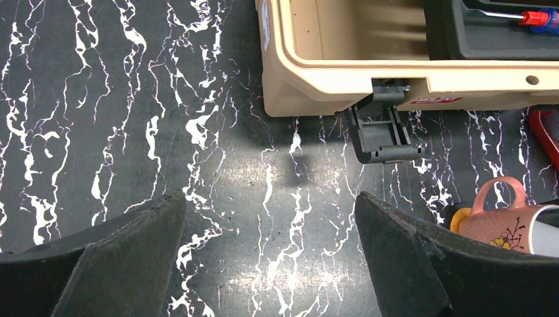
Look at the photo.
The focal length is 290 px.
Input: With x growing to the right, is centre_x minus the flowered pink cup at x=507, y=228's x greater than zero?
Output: no
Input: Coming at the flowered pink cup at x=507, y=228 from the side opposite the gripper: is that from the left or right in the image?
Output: right
